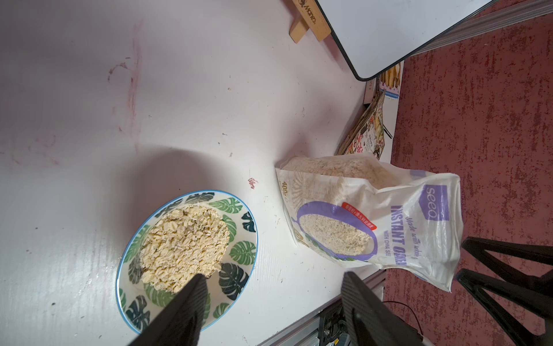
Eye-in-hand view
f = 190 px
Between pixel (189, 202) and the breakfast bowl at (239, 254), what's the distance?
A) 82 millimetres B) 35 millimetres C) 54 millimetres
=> A
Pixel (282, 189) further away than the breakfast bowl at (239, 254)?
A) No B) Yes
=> B
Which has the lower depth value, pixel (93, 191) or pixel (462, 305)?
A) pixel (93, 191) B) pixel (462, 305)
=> A
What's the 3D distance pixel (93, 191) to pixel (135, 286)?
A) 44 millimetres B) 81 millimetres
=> B
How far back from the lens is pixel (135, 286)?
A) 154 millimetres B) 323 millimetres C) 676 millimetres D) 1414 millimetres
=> A
